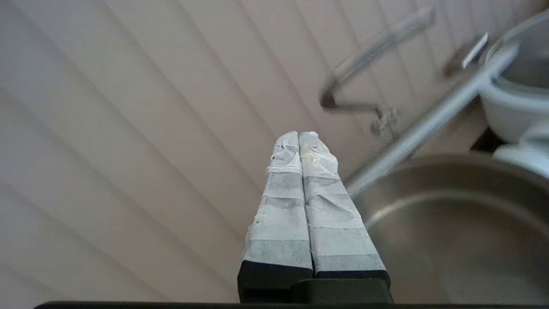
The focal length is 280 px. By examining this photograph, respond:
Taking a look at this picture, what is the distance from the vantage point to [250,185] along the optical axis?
1.515 ft

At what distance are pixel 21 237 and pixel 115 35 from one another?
0.28m

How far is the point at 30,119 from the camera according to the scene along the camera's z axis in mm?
321

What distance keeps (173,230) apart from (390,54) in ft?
1.59

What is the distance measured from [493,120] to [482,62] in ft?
0.40

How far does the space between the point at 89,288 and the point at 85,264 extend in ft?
0.13

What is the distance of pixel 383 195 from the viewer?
46.6 centimetres

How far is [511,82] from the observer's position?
48.7 cm

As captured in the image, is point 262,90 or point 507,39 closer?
point 262,90

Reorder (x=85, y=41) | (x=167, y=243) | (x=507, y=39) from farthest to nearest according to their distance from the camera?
(x=507, y=39)
(x=167, y=243)
(x=85, y=41)

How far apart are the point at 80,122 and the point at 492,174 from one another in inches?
21.26

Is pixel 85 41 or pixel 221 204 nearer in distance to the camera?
pixel 85 41

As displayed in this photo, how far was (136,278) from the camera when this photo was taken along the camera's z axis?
416 mm

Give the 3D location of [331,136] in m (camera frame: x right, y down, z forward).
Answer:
(0.102, -0.040, 0.510)

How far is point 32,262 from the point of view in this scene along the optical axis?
357 millimetres

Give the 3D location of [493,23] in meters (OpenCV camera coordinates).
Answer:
(0.484, -0.299, 0.613)

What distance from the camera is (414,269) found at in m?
0.41

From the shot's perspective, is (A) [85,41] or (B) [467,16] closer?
(A) [85,41]

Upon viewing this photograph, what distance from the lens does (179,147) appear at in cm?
39.6

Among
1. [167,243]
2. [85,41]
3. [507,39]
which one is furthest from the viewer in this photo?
[507,39]

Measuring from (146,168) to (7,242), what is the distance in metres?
0.18

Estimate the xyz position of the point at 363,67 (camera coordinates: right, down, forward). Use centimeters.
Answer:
(15.9, -16.3, 49.8)

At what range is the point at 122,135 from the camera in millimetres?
362
